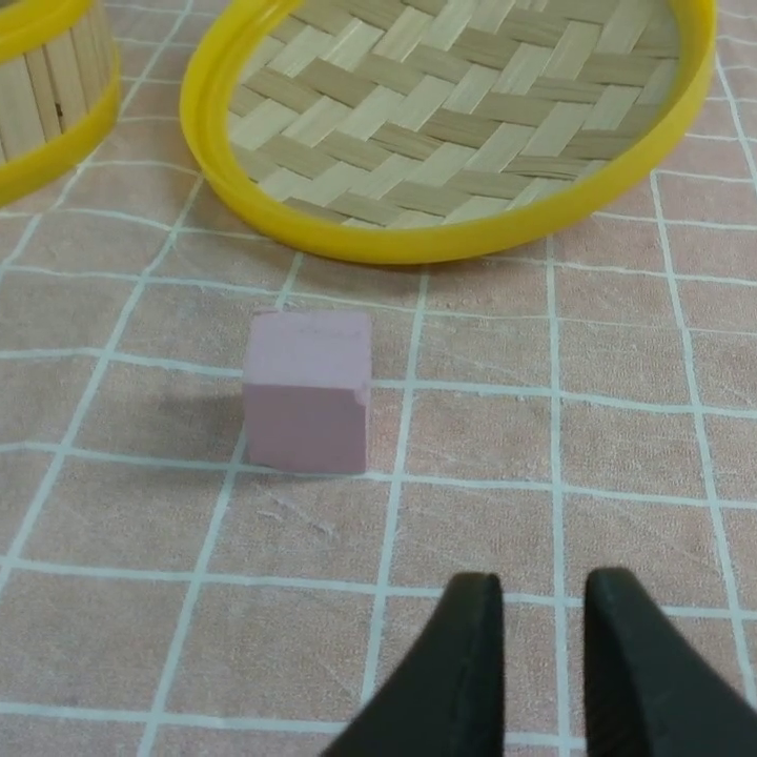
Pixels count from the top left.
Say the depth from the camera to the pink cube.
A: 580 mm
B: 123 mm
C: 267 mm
C
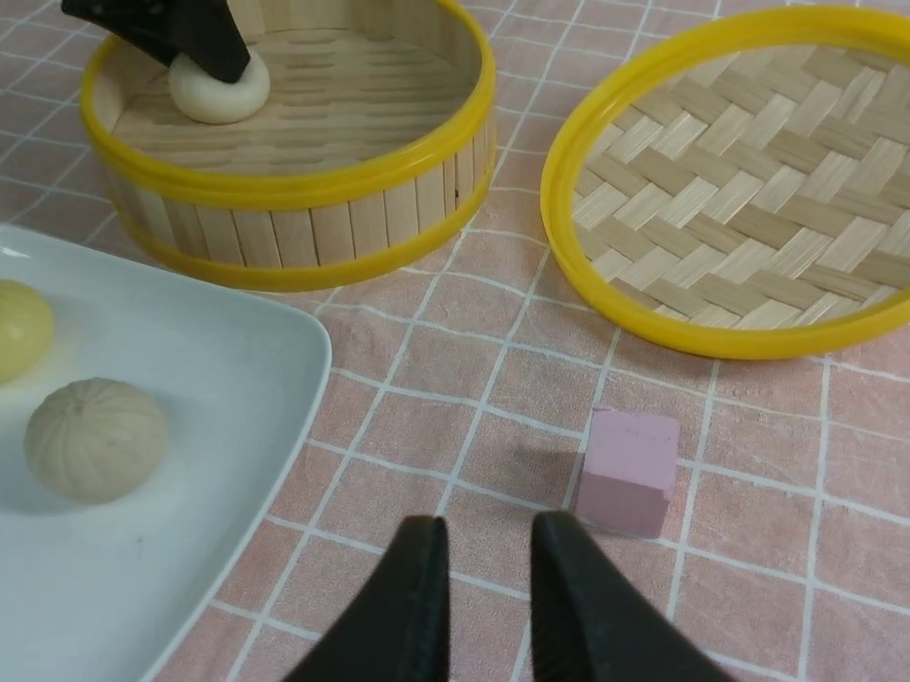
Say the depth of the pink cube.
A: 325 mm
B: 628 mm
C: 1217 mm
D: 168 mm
A
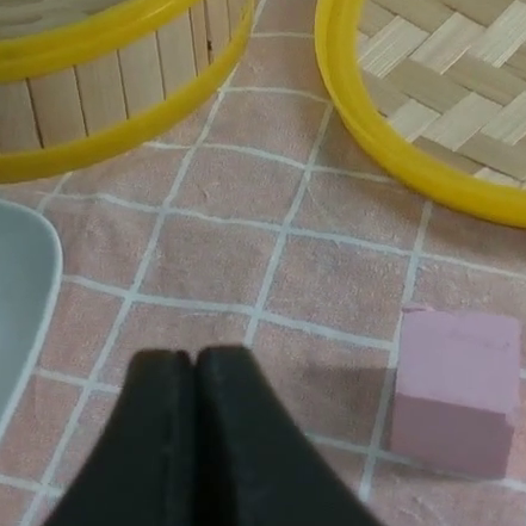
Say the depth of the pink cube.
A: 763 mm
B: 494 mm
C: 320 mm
C
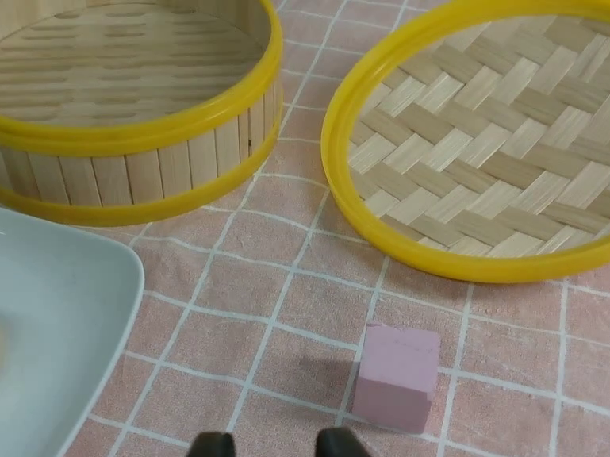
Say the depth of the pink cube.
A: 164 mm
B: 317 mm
B
